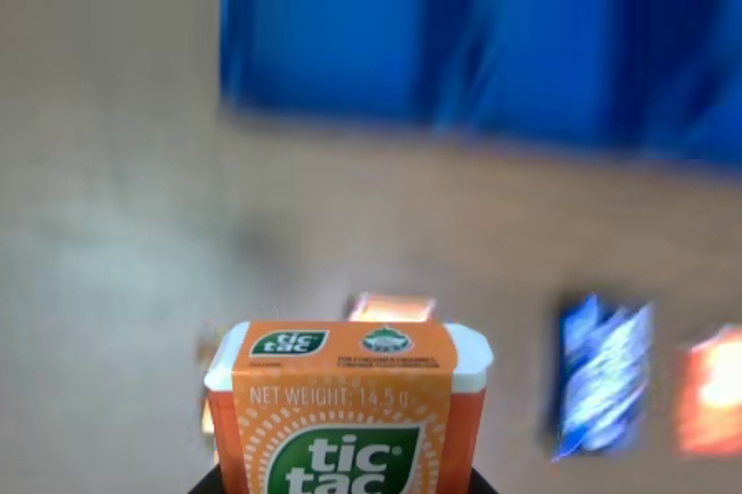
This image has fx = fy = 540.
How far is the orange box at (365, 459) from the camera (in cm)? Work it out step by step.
Real size ≈ 3.4 cm
Edges: (221, 459), (470, 459)
Size in pixels = 470 - 221 = 249 px
Depth = focal length * real size / size in pixels = 540 * 3.4 / 249 = 7.4 cm
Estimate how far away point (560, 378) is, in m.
0.29
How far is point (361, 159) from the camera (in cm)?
26.3
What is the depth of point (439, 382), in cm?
6.9
